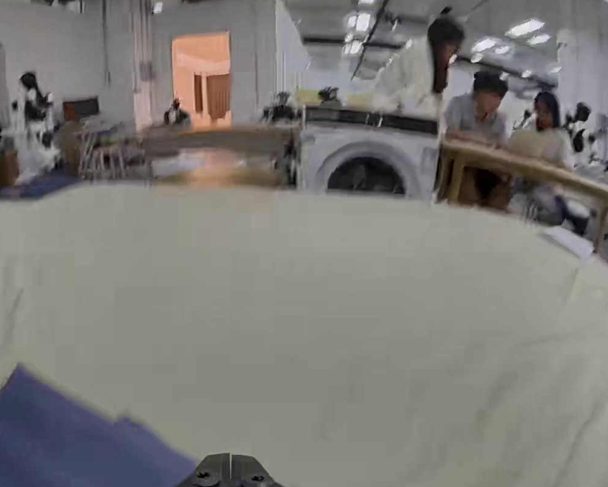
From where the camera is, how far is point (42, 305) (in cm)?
34.6

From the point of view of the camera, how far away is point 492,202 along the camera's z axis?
204.4 cm

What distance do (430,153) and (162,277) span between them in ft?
4.297

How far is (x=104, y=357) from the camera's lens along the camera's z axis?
280mm

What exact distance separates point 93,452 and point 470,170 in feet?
7.186

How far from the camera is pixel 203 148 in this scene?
5.262 ft

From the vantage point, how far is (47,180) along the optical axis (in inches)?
38.95

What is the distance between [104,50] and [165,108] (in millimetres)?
1638

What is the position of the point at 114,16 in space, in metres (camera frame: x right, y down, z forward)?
(-3.017, -4.253, 4.755)

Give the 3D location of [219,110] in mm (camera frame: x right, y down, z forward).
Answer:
(-1558, -2678, 6469)

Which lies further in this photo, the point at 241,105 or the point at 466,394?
the point at 241,105

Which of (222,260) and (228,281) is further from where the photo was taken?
(222,260)

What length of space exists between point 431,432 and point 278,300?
0.233 metres

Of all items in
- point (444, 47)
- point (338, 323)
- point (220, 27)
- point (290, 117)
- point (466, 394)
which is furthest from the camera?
point (220, 27)

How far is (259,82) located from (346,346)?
6374 millimetres

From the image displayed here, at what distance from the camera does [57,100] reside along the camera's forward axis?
430.2cm

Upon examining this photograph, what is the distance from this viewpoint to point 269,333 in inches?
13.71

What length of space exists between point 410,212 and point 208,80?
651.4 centimetres

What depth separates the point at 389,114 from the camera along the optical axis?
4.570ft

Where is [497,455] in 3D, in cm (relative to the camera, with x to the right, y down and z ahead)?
(16.7, 15.7, 22.0)

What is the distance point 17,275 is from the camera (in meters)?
0.414

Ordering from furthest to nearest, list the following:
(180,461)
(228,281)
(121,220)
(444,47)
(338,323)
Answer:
(444,47), (121,220), (228,281), (338,323), (180,461)

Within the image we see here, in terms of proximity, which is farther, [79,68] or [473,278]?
[79,68]
